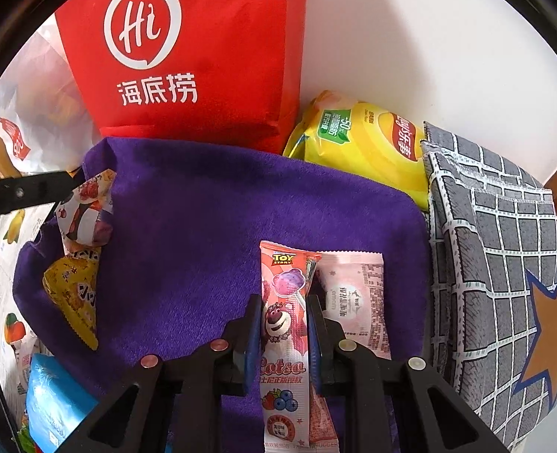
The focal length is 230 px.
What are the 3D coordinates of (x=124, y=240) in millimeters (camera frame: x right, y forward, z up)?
(-134, 168, -10)

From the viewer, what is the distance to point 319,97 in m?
0.216

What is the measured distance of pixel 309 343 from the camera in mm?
87

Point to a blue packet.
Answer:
(57, 399)

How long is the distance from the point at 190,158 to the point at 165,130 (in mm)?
40

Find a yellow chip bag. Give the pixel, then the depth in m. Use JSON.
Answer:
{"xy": [366, 139], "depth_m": 0.182}

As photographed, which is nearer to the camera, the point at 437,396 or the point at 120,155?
the point at 437,396

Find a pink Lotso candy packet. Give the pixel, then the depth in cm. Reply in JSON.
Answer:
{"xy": [284, 325], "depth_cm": 9.6}

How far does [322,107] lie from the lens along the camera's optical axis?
196mm

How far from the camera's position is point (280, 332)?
9.4 cm

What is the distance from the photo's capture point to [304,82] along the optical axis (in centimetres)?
22.4

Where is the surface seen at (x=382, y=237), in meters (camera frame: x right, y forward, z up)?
(0.077, 0.158, -0.008)

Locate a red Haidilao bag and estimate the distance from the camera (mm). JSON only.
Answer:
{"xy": [191, 64], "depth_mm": 124}

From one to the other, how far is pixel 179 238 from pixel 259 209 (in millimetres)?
69

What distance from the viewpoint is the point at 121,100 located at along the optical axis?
0.158m

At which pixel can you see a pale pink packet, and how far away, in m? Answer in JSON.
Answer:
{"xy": [355, 299], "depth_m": 0.130}

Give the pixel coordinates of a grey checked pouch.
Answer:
(503, 280)

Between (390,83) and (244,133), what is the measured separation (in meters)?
0.176

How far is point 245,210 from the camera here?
18.2cm

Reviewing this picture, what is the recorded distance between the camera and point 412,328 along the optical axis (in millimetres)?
109

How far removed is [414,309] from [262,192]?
0.142 m

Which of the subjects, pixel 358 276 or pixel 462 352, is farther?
pixel 358 276

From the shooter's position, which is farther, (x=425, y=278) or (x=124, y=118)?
(x=124, y=118)
